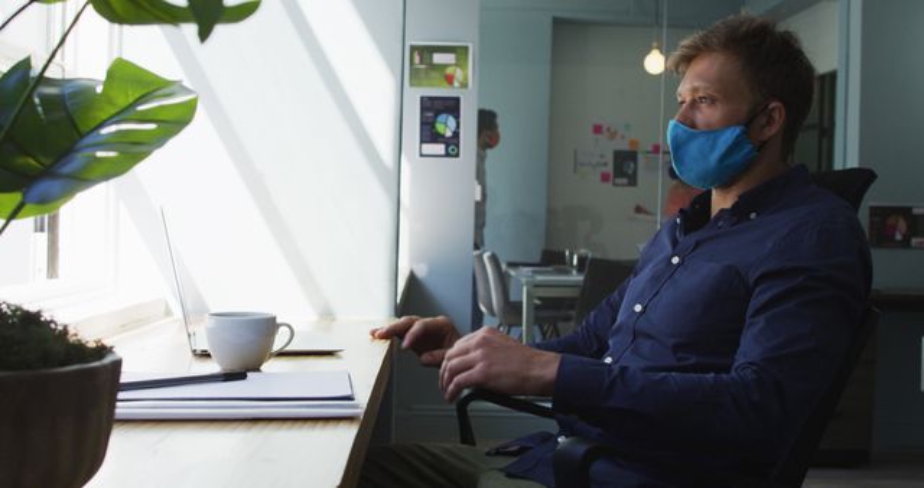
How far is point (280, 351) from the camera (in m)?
1.576
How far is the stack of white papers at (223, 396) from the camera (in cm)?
101.7
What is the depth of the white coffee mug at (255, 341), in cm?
128.3
